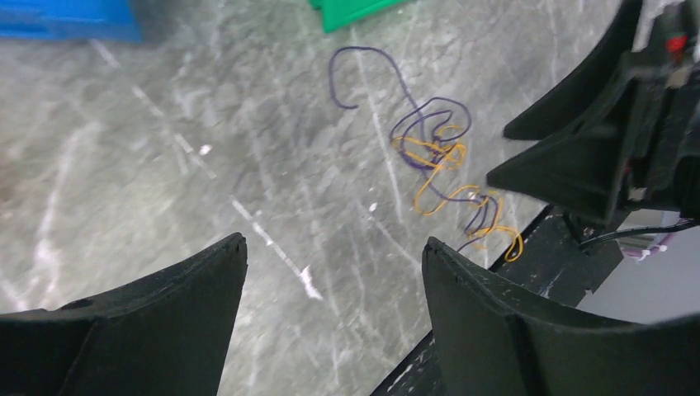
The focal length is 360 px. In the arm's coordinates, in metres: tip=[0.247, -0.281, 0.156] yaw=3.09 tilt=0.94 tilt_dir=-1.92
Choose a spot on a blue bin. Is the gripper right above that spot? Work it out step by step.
Blue bin: pixel (59, 20)
Going straight down, the gripper lands at: (274, 220)
Error right in the image ≈ -0.123 m
Error up in the image ≈ 0.110 m
Image right, in the arm's axes = (cos(yaw), sin(yaw)) = (cos(3.09), sin(3.09)) = (-0.999, 0.052)
Image up, in the arm's axes = (-sin(yaw), cos(yaw)) = (-0.052, -0.999)
Move = error right × image right + error up × image up = -0.123 × (-0.999, 0.052) + 0.110 × (-0.052, -0.999) = (0.117, -0.116) m
New position = tip + move = (0.247, -0.281) + (0.117, -0.116) = (0.364, -0.397) m
Length of the move = √(0.117² + (-0.116)²) = 0.165 m
Lined up (within 0.02 m)? 0.165 ≥ 0.02, so no
